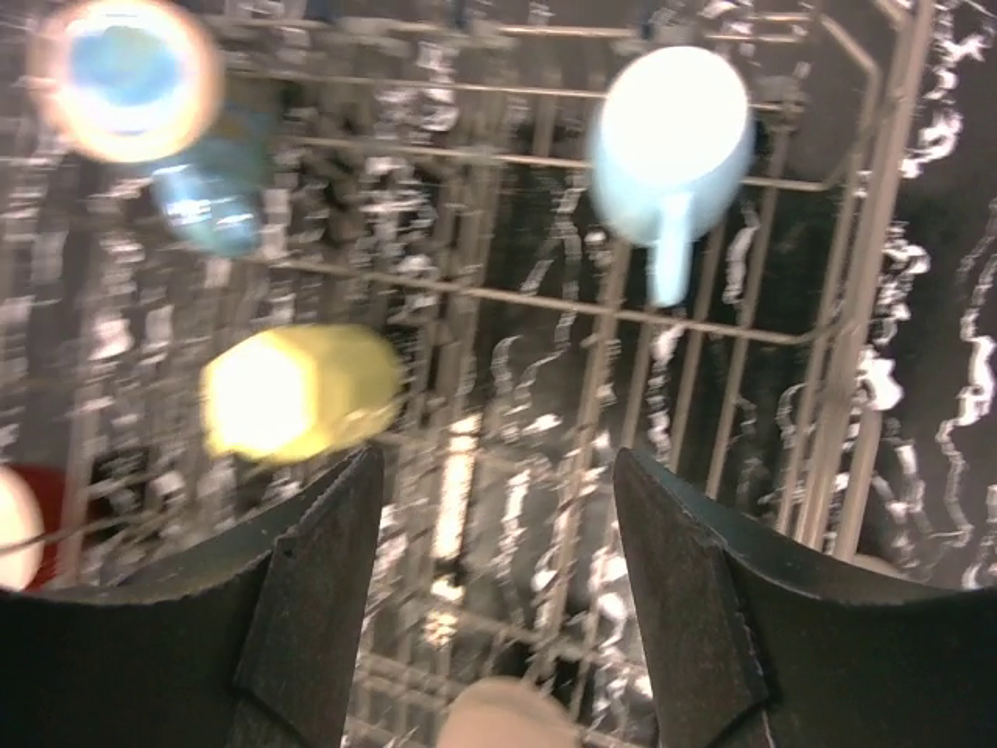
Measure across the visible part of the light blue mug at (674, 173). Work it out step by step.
Physical size ≈ 7.7 cm
Edges: (591, 131), (730, 201)
Apparent size = √((730 - 591)² + (201 - 131)²) = 156 px
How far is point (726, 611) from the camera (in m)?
0.076
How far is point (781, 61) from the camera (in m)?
0.379
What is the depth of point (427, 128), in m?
0.452
